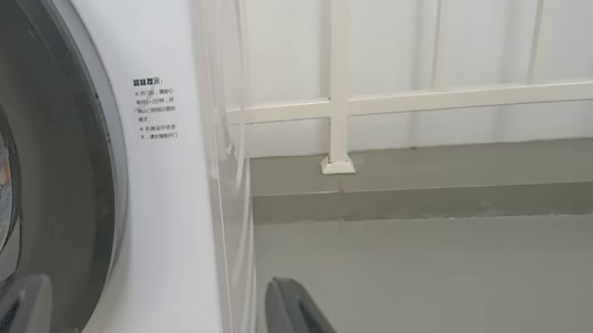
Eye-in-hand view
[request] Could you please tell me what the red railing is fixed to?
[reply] The railing is actually white, and its post is fixed to a grey ledge.
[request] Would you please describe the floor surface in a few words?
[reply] A smooth, plain grey floor
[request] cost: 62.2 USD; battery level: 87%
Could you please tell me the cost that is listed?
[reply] 62.2 USD
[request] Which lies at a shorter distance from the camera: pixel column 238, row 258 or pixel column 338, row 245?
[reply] pixel column 238, row 258
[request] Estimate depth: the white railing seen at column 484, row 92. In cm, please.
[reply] 126.4
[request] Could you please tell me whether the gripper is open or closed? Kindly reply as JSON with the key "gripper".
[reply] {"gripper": "open"}
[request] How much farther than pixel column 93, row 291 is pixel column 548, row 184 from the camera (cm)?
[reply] 83.4
